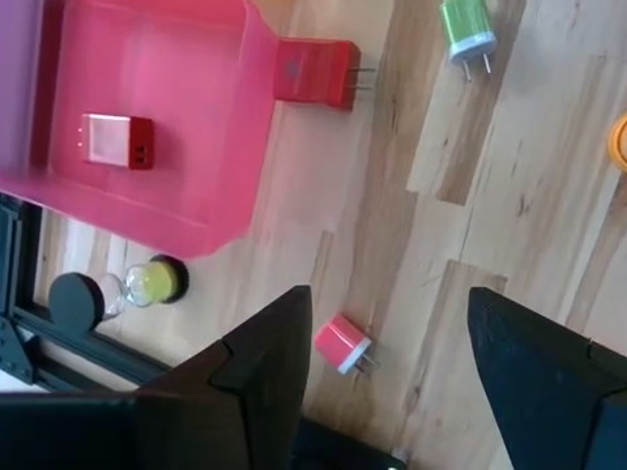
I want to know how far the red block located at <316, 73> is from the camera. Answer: roughly 30.0 centimeters
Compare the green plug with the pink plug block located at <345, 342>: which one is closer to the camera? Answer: the green plug
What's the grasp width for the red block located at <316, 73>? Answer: roughly 4.5 centimeters
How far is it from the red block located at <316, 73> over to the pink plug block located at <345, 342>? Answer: roughly 19.6 centimeters
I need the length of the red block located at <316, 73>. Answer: roughly 7.0 centimeters
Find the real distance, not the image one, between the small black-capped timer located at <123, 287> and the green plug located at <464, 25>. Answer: roughly 31.4 centimeters
